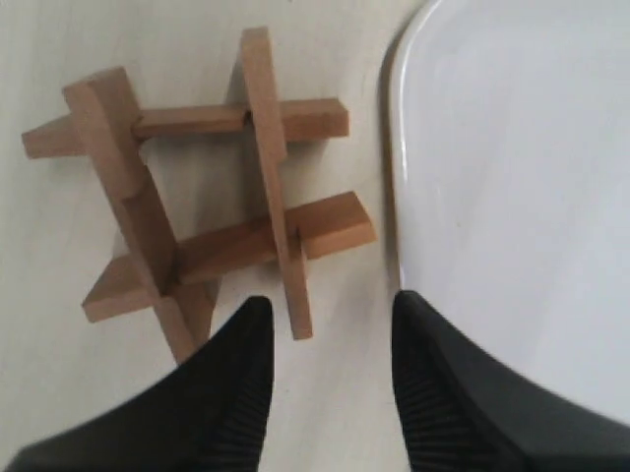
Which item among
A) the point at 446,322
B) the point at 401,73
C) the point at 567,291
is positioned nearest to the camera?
the point at 446,322

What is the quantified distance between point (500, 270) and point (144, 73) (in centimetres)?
11.8

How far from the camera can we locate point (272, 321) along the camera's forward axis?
11.1 cm

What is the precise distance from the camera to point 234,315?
0.10 metres

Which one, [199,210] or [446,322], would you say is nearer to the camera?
[446,322]

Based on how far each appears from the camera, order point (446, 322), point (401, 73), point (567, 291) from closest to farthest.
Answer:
1. point (446, 322)
2. point (401, 73)
3. point (567, 291)

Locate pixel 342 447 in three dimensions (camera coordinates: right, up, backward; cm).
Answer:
(0.9, -7.6, -16.1)

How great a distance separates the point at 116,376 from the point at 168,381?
8.4 cm

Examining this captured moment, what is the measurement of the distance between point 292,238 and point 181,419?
60mm

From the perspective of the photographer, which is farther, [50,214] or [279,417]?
[279,417]

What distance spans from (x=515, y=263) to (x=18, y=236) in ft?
0.48

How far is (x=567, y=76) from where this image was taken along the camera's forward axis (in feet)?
0.46

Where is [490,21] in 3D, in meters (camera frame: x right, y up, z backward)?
(0.048, 0.053, -0.133)

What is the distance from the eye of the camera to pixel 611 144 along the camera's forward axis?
0.14 meters

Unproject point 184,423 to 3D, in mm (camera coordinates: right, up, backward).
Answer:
(-16, -26, -62)

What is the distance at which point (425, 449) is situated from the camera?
90 mm

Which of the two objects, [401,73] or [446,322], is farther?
[401,73]

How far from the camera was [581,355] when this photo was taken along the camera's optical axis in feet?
0.52

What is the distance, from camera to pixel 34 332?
0.471 feet

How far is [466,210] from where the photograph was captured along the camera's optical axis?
0.14 meters

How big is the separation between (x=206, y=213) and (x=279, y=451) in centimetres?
8.3

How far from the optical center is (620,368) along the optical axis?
0.16 m

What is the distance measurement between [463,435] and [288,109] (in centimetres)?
8.5
